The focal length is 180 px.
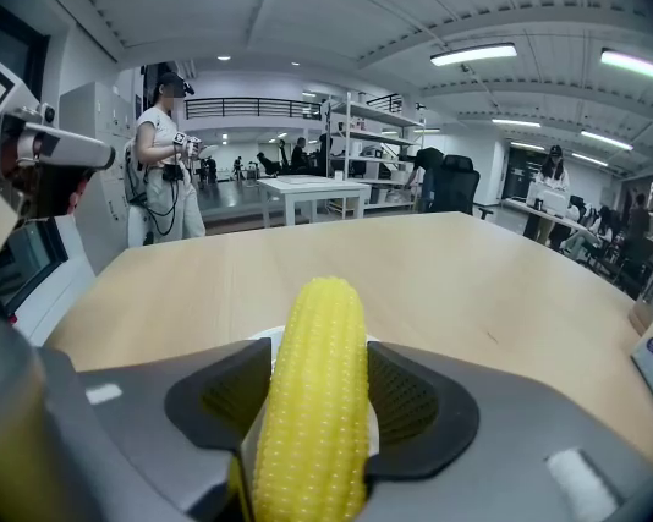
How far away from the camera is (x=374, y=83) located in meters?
2.719

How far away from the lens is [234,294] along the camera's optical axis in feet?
0.665

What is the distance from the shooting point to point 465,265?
266mm

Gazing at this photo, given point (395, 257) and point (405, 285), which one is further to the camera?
point (395, 257)

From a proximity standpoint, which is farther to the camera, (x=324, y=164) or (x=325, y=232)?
(x=324, y=164)

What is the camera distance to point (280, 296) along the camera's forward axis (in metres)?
0.204

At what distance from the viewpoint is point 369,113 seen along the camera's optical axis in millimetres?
2549

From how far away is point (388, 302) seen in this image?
0.197 metres

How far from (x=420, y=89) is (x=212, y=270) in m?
5.271

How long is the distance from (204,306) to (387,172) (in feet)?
21.979

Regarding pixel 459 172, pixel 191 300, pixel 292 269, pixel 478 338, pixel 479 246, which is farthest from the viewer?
pixel 459 172

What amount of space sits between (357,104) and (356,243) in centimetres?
302.9

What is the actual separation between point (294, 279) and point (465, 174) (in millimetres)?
2186

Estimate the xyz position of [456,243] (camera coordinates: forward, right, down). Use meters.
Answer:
(0.345, 0.275, -0.033)

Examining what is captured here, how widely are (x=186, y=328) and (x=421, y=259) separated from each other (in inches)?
12.88

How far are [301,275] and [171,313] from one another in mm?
162

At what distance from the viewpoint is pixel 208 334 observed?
0.149m

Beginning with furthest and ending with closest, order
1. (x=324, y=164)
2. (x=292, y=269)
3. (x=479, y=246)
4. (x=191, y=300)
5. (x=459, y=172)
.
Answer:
(x=324, y=164), (x=459, y=172), (x=479, y=246), (x=292, y=269), (x=191, y=300)

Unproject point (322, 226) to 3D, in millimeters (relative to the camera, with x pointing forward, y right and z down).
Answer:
(399, -9, -75)

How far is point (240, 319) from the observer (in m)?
0.169

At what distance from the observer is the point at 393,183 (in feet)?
11.299

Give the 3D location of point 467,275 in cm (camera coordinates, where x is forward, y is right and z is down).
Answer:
(24.1, 21.3, 2.4)

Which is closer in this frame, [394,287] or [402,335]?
[402,335]
